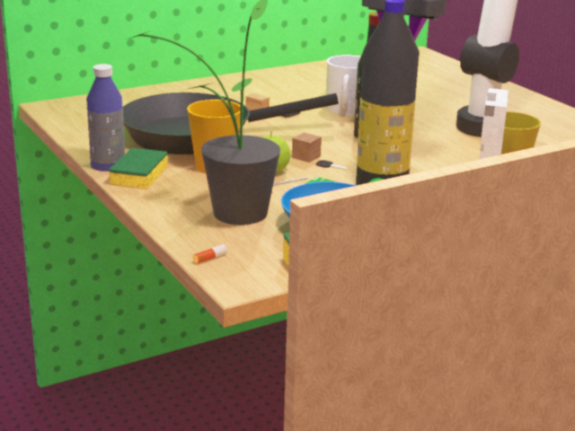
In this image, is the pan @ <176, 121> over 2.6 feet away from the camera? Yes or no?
Yes
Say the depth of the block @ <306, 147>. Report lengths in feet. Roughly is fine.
Around 6 feet
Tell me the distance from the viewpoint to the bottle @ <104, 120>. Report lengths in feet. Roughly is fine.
Around 5 feet
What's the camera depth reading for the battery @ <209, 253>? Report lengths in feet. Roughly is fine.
Around 5 feet
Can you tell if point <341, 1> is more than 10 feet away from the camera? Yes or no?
No
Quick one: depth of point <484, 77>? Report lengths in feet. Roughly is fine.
Around 6 feet
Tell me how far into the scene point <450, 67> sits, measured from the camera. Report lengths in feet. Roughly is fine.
Around 8 feet
